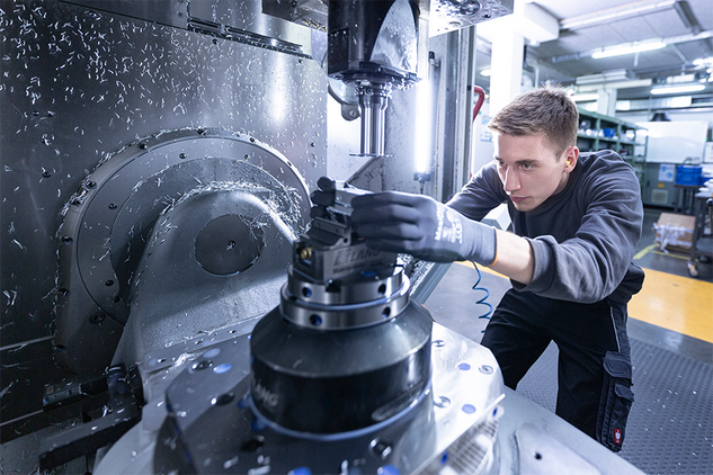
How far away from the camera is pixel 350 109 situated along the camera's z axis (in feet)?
4.28

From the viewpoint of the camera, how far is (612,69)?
845 cm

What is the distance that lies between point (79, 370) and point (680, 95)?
41.8 ft

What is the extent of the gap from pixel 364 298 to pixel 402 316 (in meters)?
0.08

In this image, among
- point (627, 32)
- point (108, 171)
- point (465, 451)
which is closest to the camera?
point (465, 451)

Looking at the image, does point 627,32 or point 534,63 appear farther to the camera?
point 534,63

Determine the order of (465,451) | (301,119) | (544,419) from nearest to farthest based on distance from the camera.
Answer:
(465,451)
(544,419)
(301,119)

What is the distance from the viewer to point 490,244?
0.70 meters

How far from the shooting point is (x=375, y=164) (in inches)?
62.7

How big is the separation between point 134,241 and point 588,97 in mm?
10686

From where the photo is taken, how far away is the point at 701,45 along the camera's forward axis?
6684mm

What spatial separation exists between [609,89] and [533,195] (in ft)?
32.3

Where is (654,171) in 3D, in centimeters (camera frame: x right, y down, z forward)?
(644, -142, 831)

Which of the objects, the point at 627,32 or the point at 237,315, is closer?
the point at 237,315

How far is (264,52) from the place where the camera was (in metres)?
0.95

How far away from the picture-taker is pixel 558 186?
130 centimetres

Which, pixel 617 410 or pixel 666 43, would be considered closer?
pixel 617 410

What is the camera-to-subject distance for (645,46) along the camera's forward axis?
6168 mm

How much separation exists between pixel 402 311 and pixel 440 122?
5.01 feet

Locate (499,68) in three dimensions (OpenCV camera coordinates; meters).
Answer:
(1.58, -1.87, 4.25)

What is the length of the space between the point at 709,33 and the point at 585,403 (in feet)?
24.2

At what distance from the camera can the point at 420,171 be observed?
1864 millimetres

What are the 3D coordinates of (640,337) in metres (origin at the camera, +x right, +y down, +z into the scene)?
(1.82, 0.64, 2.47)
